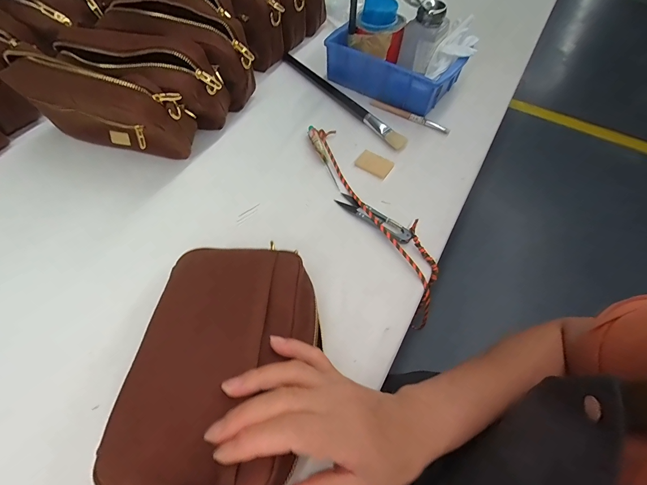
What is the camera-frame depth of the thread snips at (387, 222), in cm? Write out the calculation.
Edge pixels: (334, 199), (411, 240)
True span parallel to the image plane: about 10.4 cm
Apparent span = sqrt((411 - 334)^2 + (240 - 199)^2) = 87 px
Focal length: about 320 px
Depth = focal length * true span / apparent span = 320 * 10.4 / 87 = 38.3 cm
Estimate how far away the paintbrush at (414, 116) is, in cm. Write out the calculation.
Edge pixels: (370, 101), (449, 131)
True span parallel to the image plane: about 12.9 cm
Apparent span = sqrt((449 - 370)^2 + (131 - 101)^2) = 85 px
Depth = focal length * true span / apparent span = 320 * 12.9 / 85 = 48.6 cm
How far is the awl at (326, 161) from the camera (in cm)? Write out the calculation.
Edge pixels: (309, 126), (341, 192)
True span parallel to the image plane: about 10.0 cm
Apparent span = sqrt((341 - 309)^2 + (192 - 126)^2) = 73 px
Depth = focal length * true span / apparent span = 320 * 10.0 / 73 = 43.8 cm
